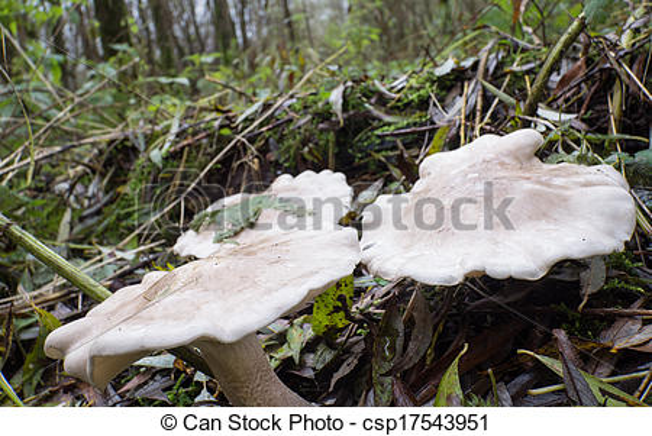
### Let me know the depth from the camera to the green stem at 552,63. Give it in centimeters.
35 cm.

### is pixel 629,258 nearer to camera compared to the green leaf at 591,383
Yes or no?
No.

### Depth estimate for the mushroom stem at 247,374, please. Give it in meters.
0.24 m or so.

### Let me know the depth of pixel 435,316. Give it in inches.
The camera is 11 in from pixel 435,316.

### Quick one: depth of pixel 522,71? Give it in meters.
I'd say 0.40 m.

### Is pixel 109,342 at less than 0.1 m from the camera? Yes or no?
No.

